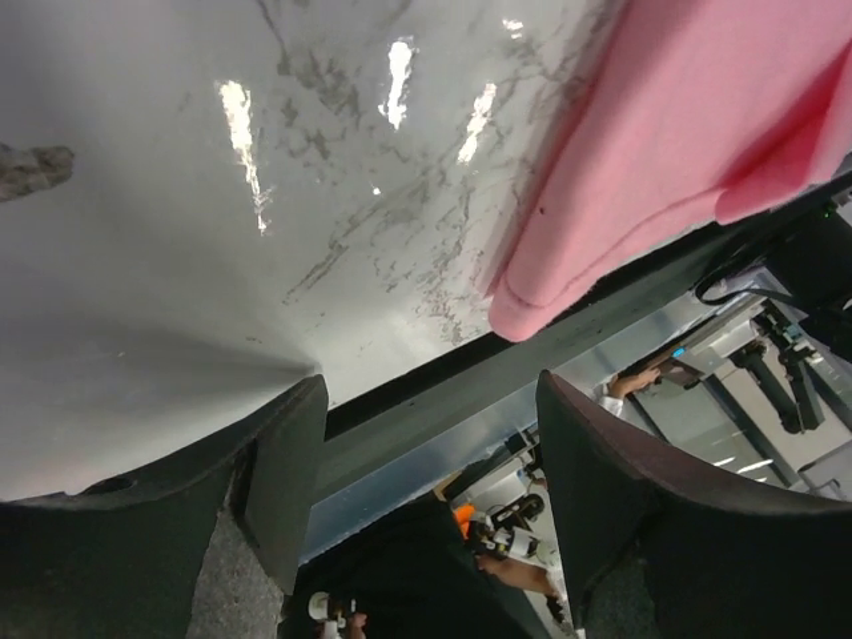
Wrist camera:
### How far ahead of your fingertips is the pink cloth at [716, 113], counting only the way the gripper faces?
Roughly 5.0 cm ahead of the tips.

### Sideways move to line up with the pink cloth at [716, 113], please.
7.8 cm right, roughly.

